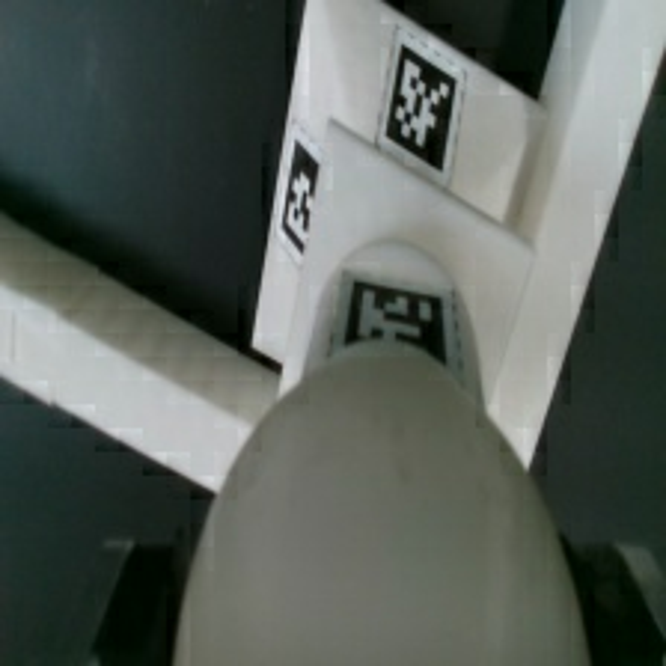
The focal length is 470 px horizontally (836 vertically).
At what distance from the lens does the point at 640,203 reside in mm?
179

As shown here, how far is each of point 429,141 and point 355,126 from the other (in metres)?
0.025

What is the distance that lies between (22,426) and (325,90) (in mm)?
163

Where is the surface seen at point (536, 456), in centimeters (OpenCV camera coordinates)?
(8.6, 3.1, 20.3)

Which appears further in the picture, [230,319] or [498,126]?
[230,319]

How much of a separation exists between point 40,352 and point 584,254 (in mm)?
188

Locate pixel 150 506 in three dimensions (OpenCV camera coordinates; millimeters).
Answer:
(-86, 46, 217)

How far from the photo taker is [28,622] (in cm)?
23.5

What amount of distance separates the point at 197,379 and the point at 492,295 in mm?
106

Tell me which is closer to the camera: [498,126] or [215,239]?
[498,126]

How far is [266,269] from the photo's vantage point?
180 mm

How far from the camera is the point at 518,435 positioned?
16.9cm

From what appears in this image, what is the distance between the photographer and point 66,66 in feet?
0.580

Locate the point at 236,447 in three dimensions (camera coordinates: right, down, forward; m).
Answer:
(-0.037, 0.025, 0.173)

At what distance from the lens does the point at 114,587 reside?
0.083 m

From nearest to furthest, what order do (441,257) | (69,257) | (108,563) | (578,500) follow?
1. (108,563)
2. (441,257)
3. (69,257)
4. (578,500)

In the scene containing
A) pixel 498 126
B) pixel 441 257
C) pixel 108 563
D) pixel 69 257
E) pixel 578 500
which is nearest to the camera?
pixel 108 563

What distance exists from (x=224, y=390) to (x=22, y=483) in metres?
0.116

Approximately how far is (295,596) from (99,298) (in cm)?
14.6

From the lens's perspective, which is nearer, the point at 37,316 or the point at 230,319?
the point at 37,316

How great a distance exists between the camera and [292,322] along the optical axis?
12.5cm

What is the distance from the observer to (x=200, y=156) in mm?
182

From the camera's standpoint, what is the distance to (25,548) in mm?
225
